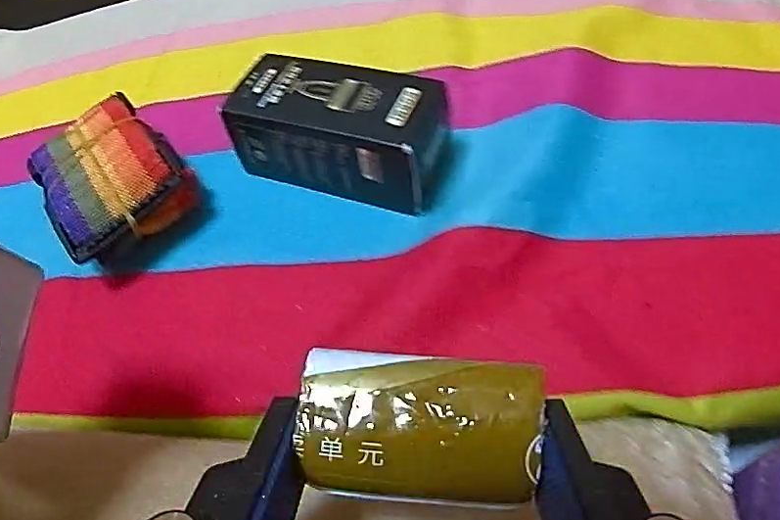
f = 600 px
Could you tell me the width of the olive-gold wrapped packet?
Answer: 2.6 cm wide.
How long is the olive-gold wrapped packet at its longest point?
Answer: It's about 4.4 cm long.
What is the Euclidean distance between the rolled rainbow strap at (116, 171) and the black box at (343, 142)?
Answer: About 9.5 cm apart.
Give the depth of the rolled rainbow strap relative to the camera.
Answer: The rolled rainbow strap sits about 22.2 cm away.
